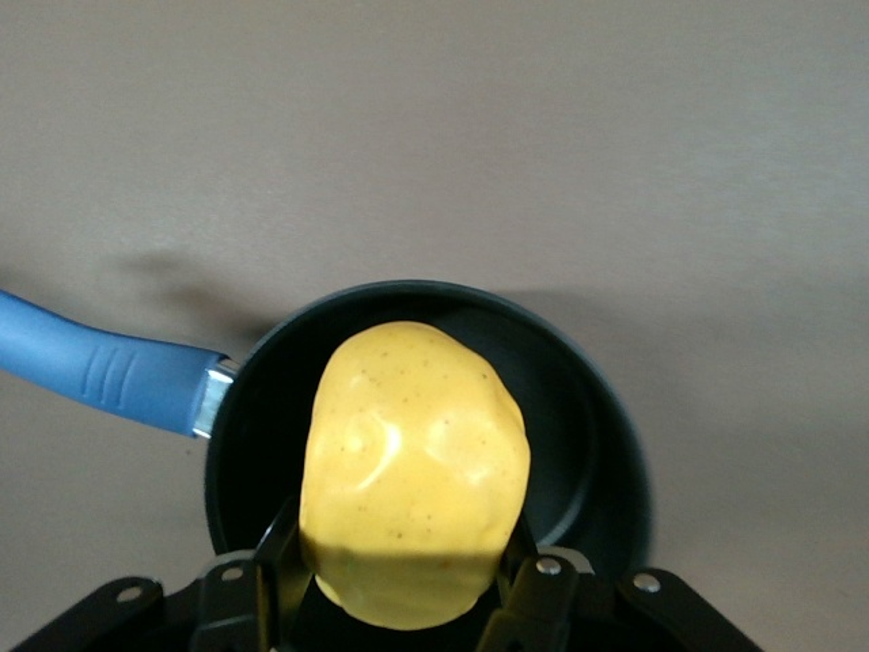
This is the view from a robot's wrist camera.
Let me know whether the potato exceeds 4 inches in width.
[A] No
[B] Yes
A
Report the depth value at the potato.
[A] 4.8 inches
[B] 8.4 inches
A
